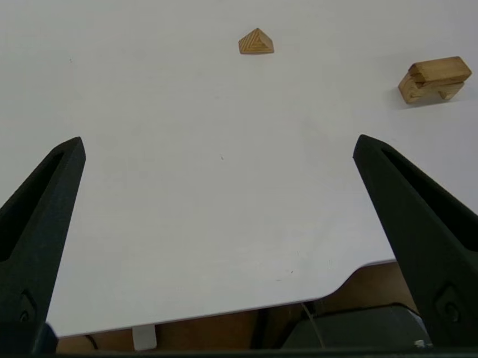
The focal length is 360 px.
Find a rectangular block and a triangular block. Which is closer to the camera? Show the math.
Rectangular block: pixel (441, 69), depth: about 42.2 cm
Triangular block: pixel (256, 43), depth: about 48.7 cm
Comparison: 42.2 < 48.7
Closer: rectangular block
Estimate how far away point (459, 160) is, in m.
0.413
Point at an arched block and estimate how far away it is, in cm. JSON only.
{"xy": [419, 92], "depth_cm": 43.4}
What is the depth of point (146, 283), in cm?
34.9
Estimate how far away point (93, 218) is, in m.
0.382
